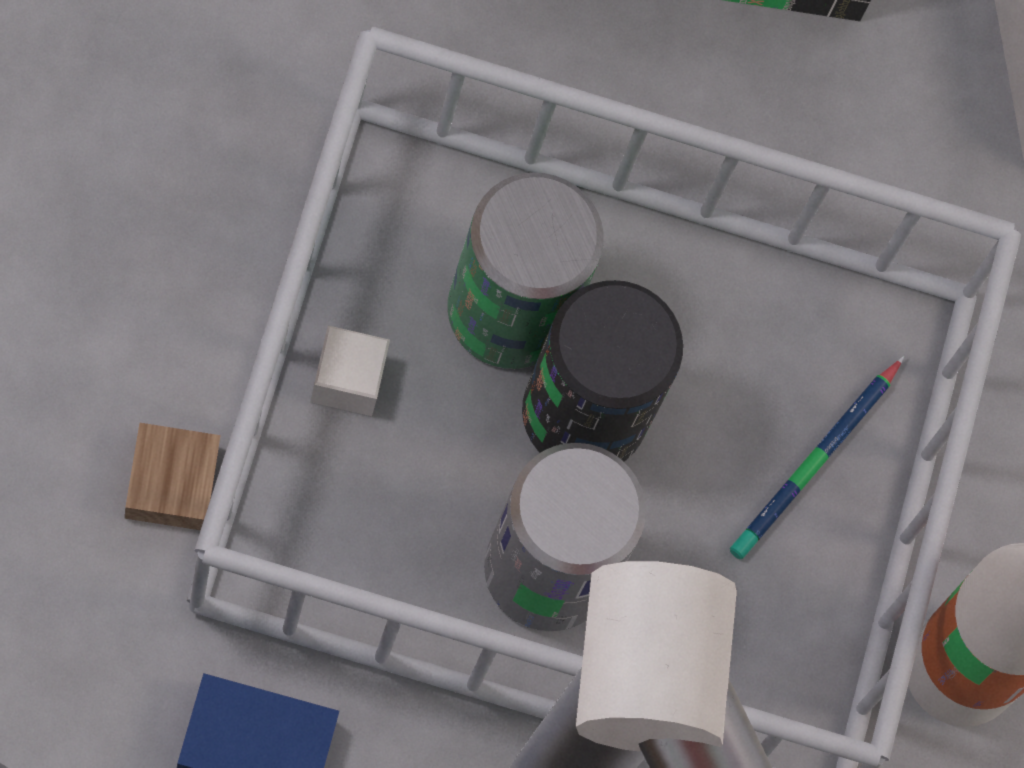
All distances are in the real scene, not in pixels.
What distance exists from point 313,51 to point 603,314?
0.848ft

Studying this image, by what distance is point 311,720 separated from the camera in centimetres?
191.3

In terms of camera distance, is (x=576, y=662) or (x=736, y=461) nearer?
(x=576, y=662)

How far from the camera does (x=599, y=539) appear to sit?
73.11 inches

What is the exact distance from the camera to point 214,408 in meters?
1.981

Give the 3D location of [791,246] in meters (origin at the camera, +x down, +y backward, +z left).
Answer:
(-0.072, -2.035, -0.147)

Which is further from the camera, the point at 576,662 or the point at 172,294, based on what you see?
the point at 172,294

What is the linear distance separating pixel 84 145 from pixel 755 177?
1.165ft

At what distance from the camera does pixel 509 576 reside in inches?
75.23

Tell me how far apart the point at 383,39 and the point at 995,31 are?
0.365 m

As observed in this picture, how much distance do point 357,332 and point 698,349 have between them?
18.4 centimetres

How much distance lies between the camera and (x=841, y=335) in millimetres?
2034

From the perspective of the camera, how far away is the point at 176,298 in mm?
1997

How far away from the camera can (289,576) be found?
6.059 feet

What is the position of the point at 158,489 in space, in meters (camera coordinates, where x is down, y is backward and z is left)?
(0.053, -1.943, 0.178)

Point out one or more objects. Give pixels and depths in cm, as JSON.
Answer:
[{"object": "can", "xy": [603, 369], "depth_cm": 188.3}]

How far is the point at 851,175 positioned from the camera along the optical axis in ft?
6.380
